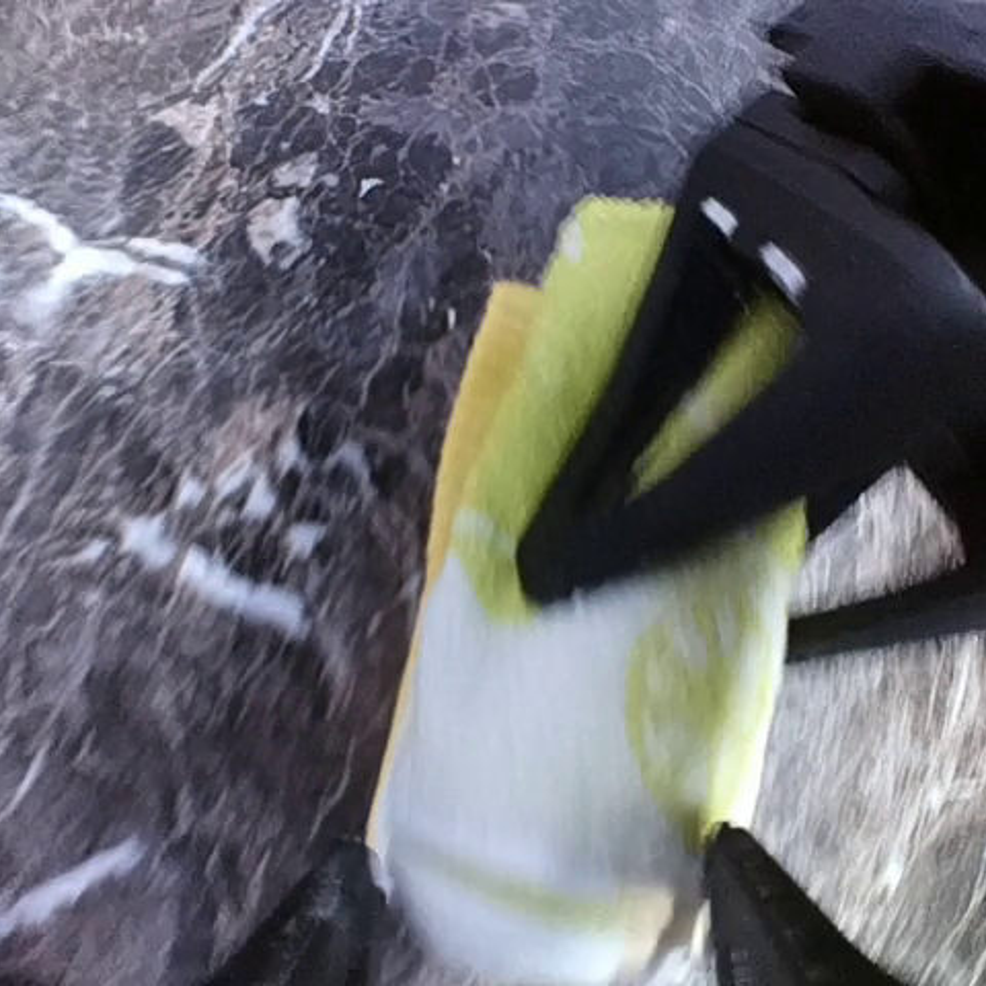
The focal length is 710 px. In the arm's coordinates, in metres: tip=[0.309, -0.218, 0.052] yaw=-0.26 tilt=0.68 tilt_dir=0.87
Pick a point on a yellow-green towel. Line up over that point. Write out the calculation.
Yellow-green towel: pixel (576, 738)
Going straight down, the gripper lands at: (541, 869)
Gap right in the picture: about 0.004 m
Gap up in the picture: about 0.021 m
Picture right, in the arm's axes = (cos(yaw), sin(yaw)) = (cos(-0.26), sin(-0.26)) = (0.966, -0.257)
Picture up, in the arm's axes = (-sin(yaw), cos(yaw)) = (0.257, 0.966)
Move = gap right * picture right + gap up * picture up = 0.004 * (0.966, -0.257) + 0.021 * (0.257, 0.966) = (0.009, 0.019) m
New position = tip + move = (0.309, -0.218) + (0.009, 0.019) = (0.318, -0.199) m
Length of the move = sqrt(0.009^2 + 0.019^2) = 0.021 m
Lined up already (within 0.02 m)? 0.021 >= 0.02, so no
